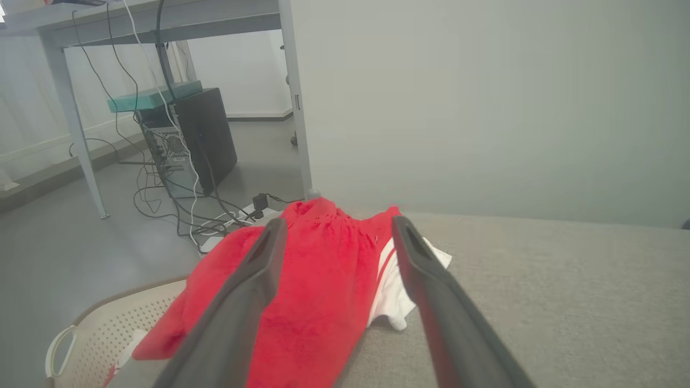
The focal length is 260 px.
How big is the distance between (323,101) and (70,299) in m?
1.032

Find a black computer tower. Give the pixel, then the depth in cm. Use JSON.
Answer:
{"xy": [210, 134], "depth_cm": 138.8}

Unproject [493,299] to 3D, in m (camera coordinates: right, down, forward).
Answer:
(0.142, 0.089, 0.250)

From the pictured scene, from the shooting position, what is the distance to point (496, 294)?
0.836ft

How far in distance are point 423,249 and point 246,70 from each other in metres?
3.123

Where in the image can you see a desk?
(166,22)

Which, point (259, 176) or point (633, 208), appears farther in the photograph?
point (259, 176)

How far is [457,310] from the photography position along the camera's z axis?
0.063 metres

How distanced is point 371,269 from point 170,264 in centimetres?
95.8

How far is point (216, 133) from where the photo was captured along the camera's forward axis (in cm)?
146.2

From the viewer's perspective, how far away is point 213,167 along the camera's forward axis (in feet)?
4.626

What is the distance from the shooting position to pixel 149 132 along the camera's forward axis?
1.161 metres

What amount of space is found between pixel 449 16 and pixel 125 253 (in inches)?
50.92

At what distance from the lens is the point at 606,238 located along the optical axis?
1.069ft

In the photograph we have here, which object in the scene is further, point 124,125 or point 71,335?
point 124,125

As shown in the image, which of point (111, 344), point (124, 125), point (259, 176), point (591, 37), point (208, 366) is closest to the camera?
point (208, 366)

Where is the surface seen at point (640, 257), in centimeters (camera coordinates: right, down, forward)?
(34.2, 5.9, 28.8)

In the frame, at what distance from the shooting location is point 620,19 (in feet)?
1.440

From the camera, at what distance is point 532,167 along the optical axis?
1.988 feet
